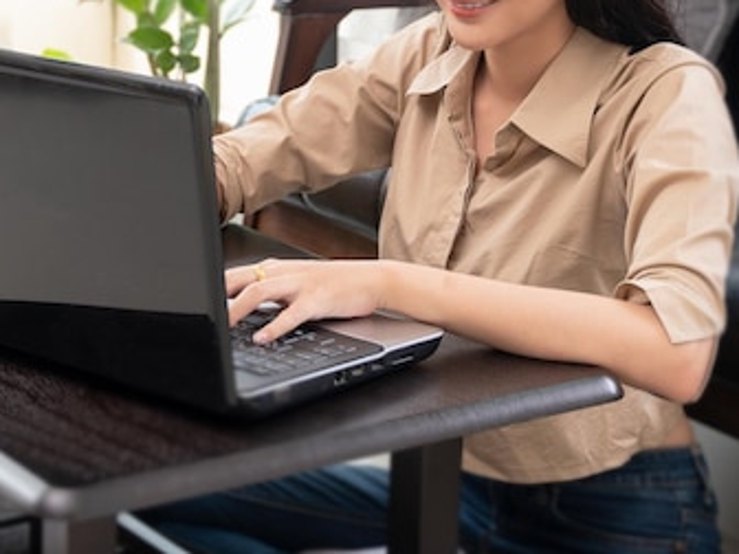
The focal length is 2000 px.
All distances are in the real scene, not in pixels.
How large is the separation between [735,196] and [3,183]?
0.55 m

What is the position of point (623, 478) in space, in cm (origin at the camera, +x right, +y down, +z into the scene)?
(25, 20, 195)

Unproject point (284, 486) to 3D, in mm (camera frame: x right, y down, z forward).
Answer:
(-90, 225, 2163)

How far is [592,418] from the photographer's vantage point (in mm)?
1859

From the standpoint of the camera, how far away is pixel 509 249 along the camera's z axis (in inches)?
68.7

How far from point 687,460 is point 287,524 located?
0.45 metres

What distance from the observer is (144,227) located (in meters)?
1.31

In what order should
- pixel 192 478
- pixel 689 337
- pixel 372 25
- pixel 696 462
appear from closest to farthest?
pixel 192 478, pixel 689 337, pixel 696 462, pixel 372 25

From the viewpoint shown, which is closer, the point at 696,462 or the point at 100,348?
the point at 100,348

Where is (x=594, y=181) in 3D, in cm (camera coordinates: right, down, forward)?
(19, -8, 170)

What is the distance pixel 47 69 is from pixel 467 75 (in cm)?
57

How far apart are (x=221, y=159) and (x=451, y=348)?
39 centimetres

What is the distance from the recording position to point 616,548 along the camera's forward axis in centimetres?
195

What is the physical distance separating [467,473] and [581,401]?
62 cm

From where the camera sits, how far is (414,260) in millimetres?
1808

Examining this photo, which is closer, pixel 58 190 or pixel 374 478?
pixel 58 190

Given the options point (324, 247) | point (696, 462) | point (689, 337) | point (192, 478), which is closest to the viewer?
point (192, 478)

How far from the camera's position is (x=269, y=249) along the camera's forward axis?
174 centimetres

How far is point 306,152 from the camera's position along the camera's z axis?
1857mm

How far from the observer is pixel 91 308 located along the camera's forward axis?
136cm

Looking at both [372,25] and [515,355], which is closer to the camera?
[515,355]

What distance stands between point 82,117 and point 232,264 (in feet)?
1.24

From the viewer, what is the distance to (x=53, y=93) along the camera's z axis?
131cm
